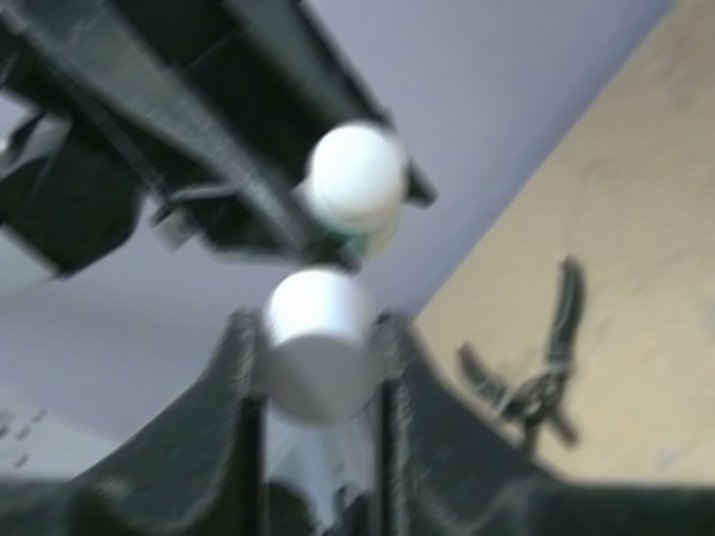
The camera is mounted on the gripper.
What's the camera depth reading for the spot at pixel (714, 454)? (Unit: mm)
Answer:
about 488 mm
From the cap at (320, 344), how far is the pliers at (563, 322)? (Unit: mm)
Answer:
about 528 mm
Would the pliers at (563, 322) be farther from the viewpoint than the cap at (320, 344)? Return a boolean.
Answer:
true
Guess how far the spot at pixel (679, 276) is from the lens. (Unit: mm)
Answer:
about 578 mm
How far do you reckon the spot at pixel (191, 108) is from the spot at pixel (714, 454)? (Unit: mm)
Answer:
about 401 mm
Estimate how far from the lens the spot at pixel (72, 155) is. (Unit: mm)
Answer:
about 339 mm
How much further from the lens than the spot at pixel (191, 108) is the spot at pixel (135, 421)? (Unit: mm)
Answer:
about 685 mm
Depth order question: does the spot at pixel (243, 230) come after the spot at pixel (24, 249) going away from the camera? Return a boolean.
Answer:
false
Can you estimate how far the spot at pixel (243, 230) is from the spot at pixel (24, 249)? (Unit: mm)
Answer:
about 179 mm
